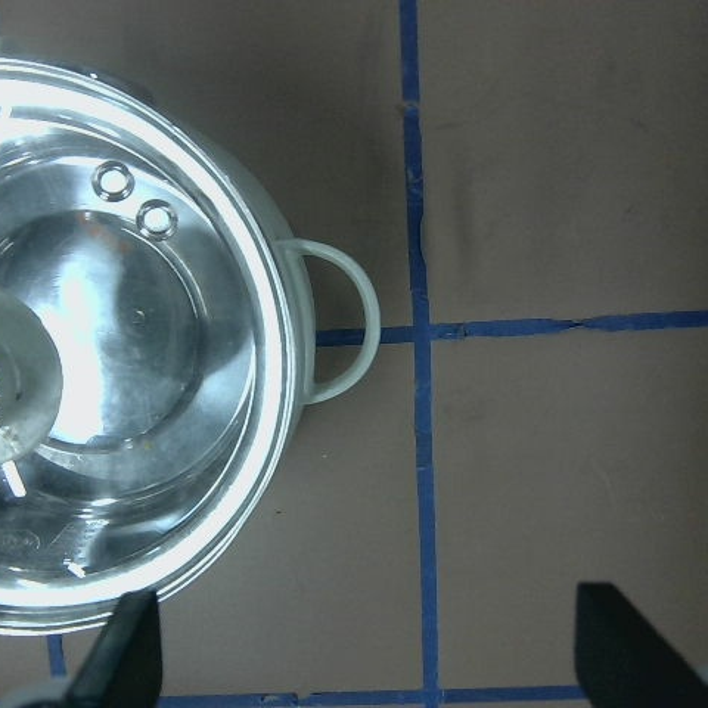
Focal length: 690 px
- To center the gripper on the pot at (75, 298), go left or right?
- left
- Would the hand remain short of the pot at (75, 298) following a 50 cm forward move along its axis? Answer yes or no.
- no
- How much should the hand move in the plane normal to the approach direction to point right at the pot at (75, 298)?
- left: 13.8 cm, up: 6.4 cm
